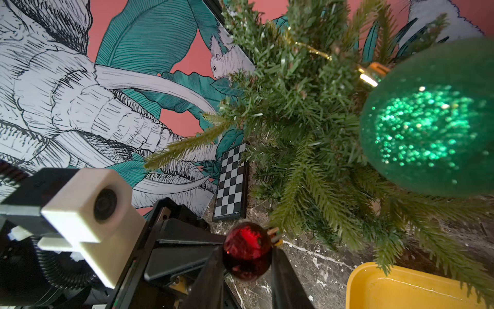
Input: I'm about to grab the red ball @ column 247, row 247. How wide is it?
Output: 2.5 centimetres
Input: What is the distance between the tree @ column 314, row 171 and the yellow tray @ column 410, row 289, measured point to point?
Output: 28.6 centimetres
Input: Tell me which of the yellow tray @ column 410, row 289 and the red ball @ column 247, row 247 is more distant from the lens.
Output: the yellow tray
